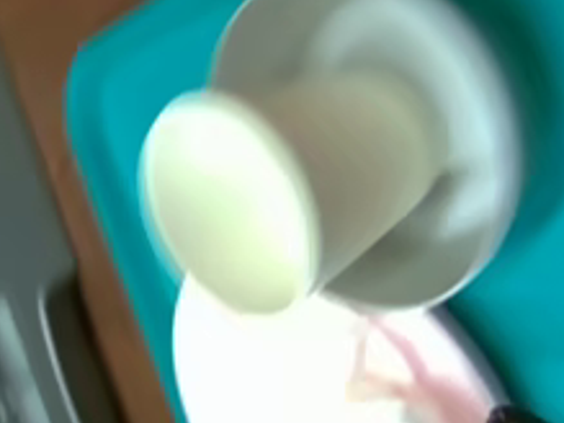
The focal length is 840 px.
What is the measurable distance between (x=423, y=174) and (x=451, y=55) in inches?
1.62

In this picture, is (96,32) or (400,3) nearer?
(400,3)

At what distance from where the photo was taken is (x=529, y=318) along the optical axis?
0.324 meters

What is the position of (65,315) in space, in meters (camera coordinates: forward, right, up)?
(0.521, -0.137, -0.066)

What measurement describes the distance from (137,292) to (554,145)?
0.811ft

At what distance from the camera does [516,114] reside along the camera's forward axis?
298mm

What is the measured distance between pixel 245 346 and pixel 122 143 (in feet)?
0.413

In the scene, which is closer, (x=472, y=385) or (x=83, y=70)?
(x=472, y=385)

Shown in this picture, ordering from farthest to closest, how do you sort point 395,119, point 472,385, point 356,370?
point 356,370 > point 472,385 > point 395,119

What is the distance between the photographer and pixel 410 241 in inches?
12.28

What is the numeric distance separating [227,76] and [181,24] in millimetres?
91

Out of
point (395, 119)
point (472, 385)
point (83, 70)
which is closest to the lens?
point (395, 119)

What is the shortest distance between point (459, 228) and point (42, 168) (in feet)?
0.989

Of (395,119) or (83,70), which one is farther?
(83,70)

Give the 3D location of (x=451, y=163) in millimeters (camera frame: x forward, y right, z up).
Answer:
(306, 57, 17)

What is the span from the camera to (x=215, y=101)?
25.8 centimetres

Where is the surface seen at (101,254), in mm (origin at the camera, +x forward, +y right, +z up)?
(501, -110, -26)

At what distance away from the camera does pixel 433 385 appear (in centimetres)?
34.2

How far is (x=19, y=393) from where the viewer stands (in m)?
0.493

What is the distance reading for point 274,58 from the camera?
1.049ft

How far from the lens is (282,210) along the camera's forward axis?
0.257 metres

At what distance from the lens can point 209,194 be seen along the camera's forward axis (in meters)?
0.283

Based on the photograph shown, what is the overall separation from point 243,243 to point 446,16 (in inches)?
4.10
